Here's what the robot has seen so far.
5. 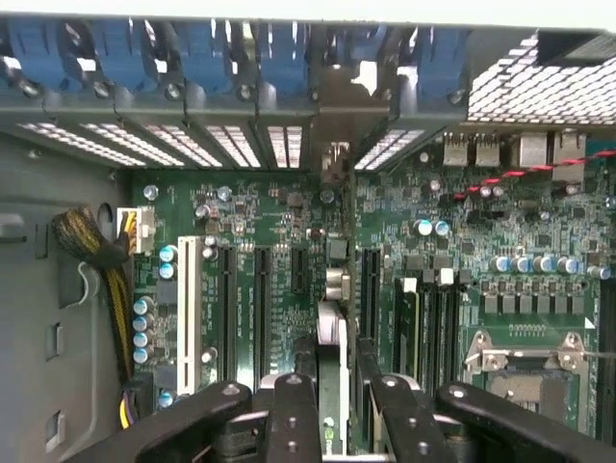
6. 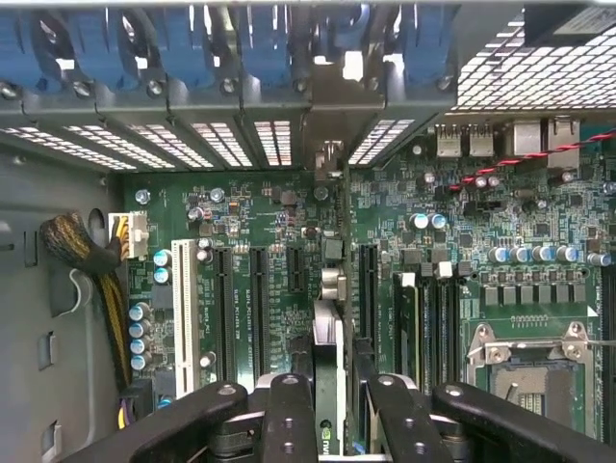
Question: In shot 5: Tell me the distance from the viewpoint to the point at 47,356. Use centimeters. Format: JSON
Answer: {"estimate_cm": 15.6}

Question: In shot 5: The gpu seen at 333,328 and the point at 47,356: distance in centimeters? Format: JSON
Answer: {"estimate_cm": 12.0}

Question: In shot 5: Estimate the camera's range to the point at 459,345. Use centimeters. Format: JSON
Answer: {"estimate_cm": 22.3}

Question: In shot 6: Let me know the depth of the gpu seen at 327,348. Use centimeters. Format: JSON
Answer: {"estimate_cm": 13.9}

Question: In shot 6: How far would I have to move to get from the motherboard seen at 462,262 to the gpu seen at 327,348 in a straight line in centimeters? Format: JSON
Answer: {"estimate_cm": 10.1}

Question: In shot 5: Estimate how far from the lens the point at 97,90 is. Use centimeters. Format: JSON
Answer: {"estimate_cm": 10.6}

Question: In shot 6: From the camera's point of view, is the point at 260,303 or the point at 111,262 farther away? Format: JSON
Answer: {"estimate": "point at 260,303"}

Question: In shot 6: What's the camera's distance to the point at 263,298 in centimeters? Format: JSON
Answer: {"estimate_cm": 21.5}

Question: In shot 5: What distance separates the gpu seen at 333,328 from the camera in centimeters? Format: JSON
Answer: {"estimate_cm": 14.4}

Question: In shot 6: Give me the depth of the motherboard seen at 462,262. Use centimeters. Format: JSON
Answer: {"estimate_cm": 20.0}

